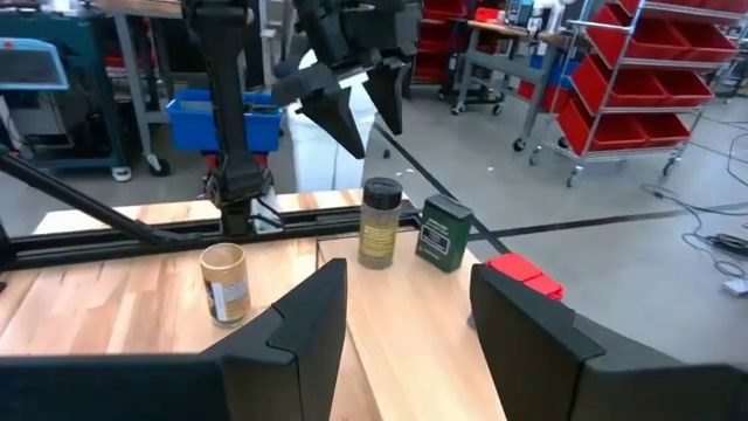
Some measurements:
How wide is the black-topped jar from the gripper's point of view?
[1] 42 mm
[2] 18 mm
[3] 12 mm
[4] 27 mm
[1]
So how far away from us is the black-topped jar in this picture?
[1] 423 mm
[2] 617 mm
[1]
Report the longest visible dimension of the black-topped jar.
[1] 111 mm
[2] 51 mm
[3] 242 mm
[1]
